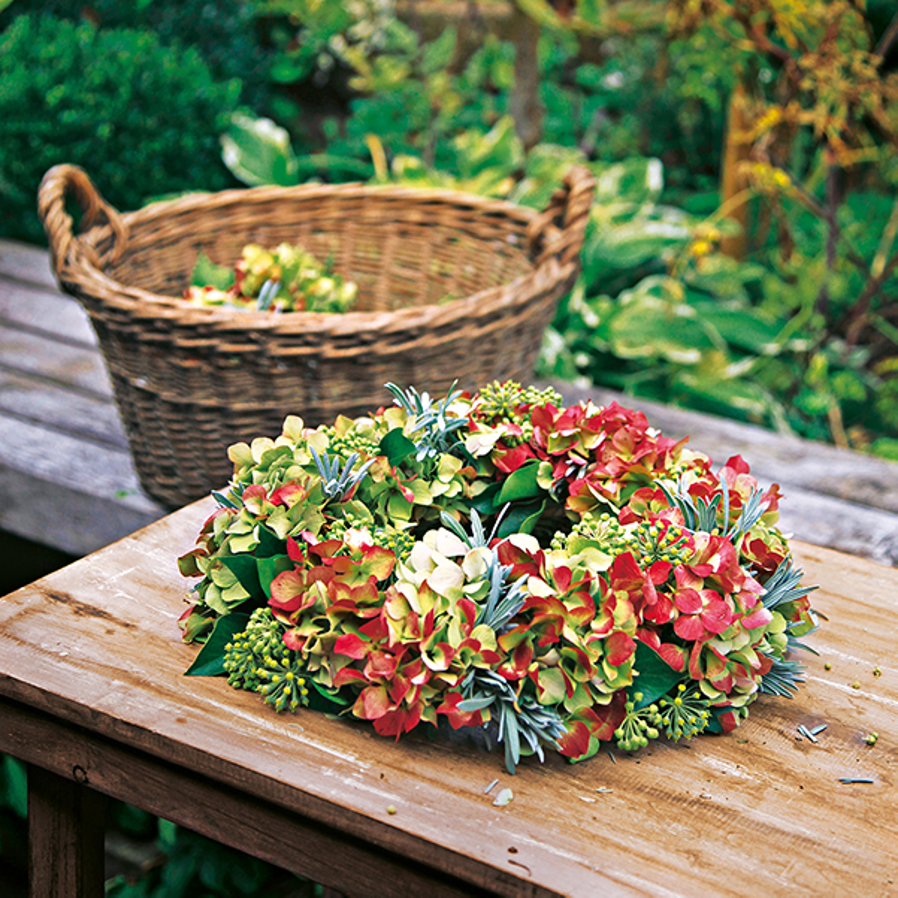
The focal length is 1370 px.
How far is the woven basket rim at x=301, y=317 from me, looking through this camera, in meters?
approx. 1.133 m
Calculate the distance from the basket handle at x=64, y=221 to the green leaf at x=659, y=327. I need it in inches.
approx. 34.1 in
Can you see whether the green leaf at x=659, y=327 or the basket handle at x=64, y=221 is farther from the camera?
the green leaf
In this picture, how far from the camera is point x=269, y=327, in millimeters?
approx. 1126 mm
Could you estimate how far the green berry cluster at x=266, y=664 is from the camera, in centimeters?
approx. 83.1 cm
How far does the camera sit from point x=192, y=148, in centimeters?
approx. 215.5 cm
